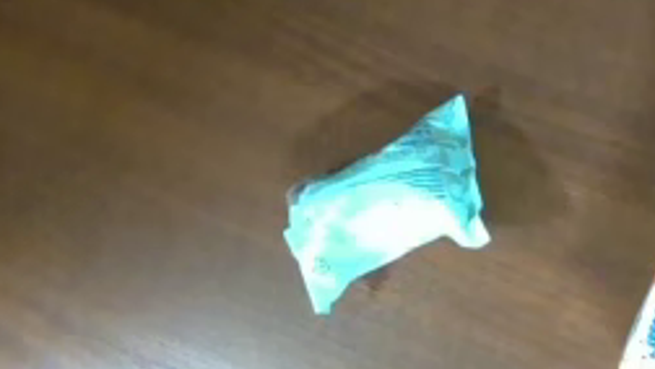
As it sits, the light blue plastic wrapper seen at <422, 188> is 4.5 centimeters tall.
